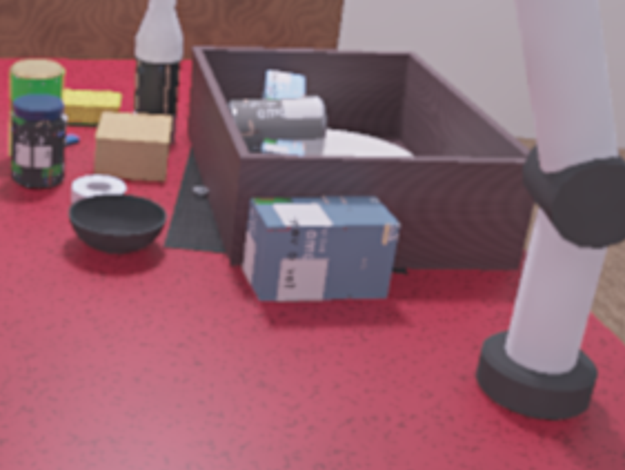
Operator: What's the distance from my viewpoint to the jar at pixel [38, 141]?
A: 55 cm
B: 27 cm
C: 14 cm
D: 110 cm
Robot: D: 110 cm
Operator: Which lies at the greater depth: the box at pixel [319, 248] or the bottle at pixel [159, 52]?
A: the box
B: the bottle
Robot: B: the bottle
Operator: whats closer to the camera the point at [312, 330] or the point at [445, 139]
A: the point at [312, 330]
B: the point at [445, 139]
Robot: A: the point at [312, 330]
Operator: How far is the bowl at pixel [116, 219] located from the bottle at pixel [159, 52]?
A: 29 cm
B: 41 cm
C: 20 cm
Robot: A: 29 cm
